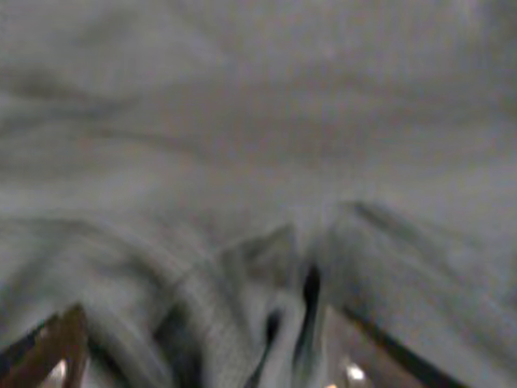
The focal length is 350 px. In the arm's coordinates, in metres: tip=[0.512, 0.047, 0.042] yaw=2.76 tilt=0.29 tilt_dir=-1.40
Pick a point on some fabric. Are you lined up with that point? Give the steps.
Fabric: pixel (208, 166)
Going straight down, the gripper lands at: (232, 257)
Error right in the picture ≈ -0.009 m
Error up in the picture ≈ 0.036 m
Picture right, in the arm's axes = (cos(yaw), sin(yaw)) = (cos(2.76), sin(2.76)) = (-0.928, 0.372)
Picture up, in the arm's axes = (-sin(yaw), cos(yaw)) = (-0.372, -0.928)
Move = error right × picture right + error up × picture up = -0.009 × (-0.928, 0.372) + 0.036 × (-0.372, -0.928) = (-0.005, -0.037) m
New position = tip + move = (0.512, 0.047) + (-0.005, -0.037) = (0.507, 0.010) m
Length of the move = √((-0.005)² + (-0.037)²) = 0.037 m
Lined up (within 0.02 m)? 0.037 ≥ 0.02, so no
